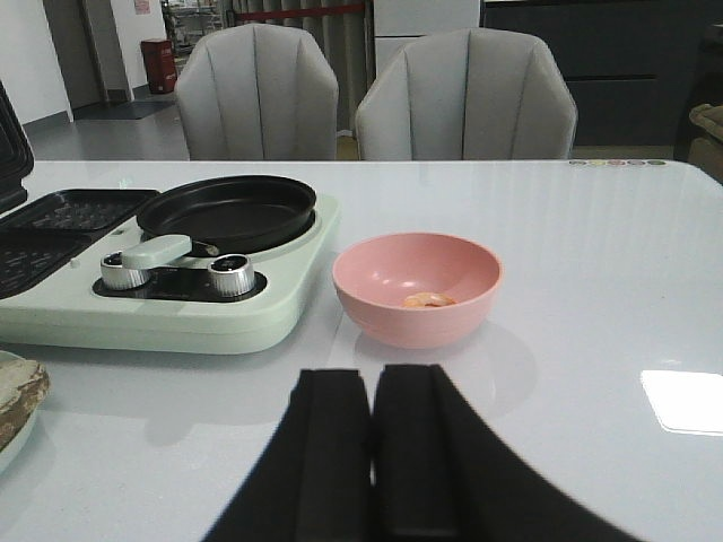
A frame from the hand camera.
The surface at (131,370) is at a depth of 42.6 centimeters.
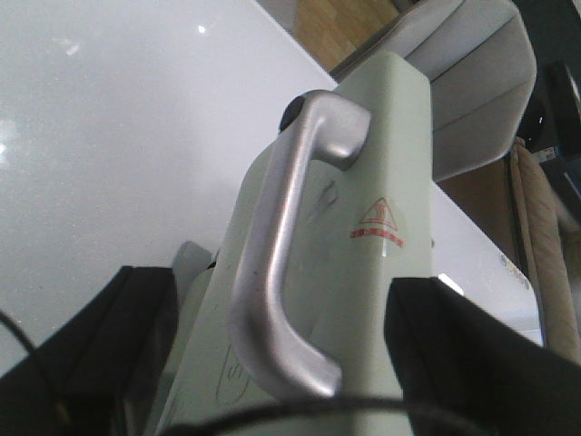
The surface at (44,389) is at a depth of 6.9 centimeters.
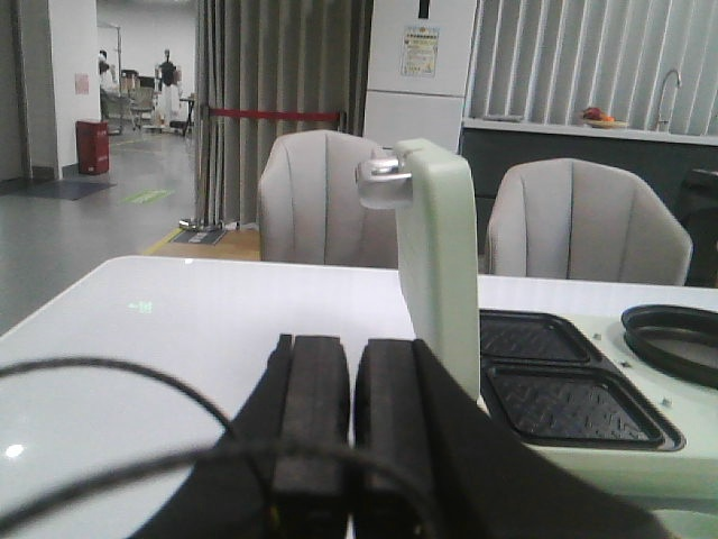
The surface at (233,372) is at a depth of 56.2 centimeters.
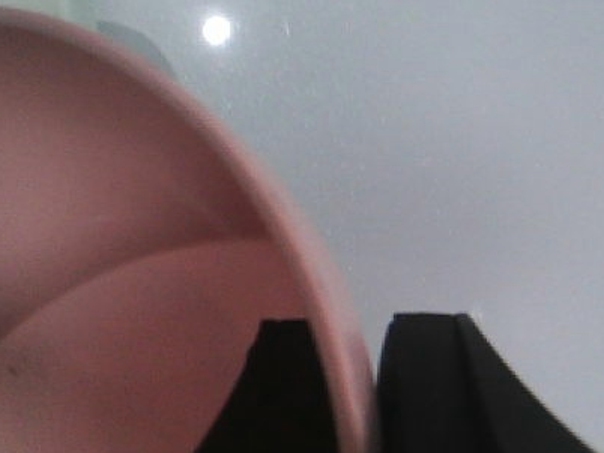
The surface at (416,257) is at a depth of 28.5 centimeters.
